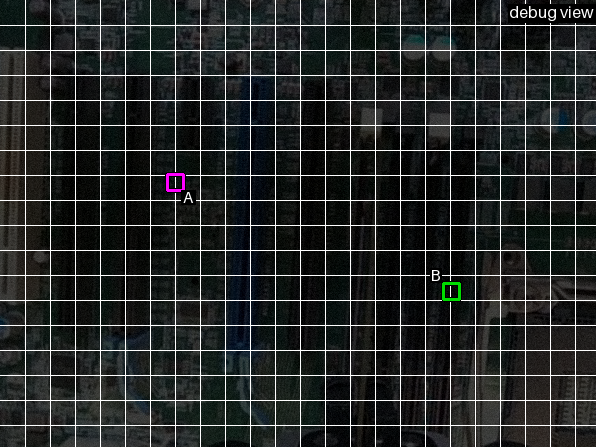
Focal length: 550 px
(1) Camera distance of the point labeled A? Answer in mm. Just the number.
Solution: 192
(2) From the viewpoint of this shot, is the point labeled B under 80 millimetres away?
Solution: No.
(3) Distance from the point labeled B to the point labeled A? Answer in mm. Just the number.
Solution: 102
